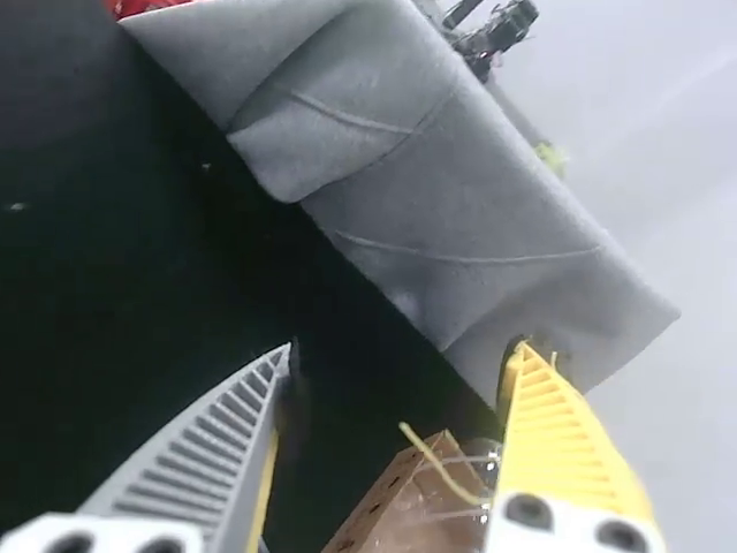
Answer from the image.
> Depth comparison between pixel (222,44) and pixel (688,463): which is farther?
From the camera's viewpoint, the farther of pixel (222,44) and pixel (688,463) is pixel (688,463).
> Depth comparison between pixel (666,369) and pixel (591,491): which is farther?
From the camera's viewpoint, the farther of pixel (666,369) and pixel (591,491) is pixel (666,369).
> Depth comparison between pixel (613,108) and pixel (715,509): which is farther?
From the camera's viewpoint, the farther of pixel (613,108) and pixel (715,509) is pixel (613,108).
> Give me the depth of pixel (726,506). In cm, please.
Pixel (726,506) has a depth from the camera of 73.6 cm.
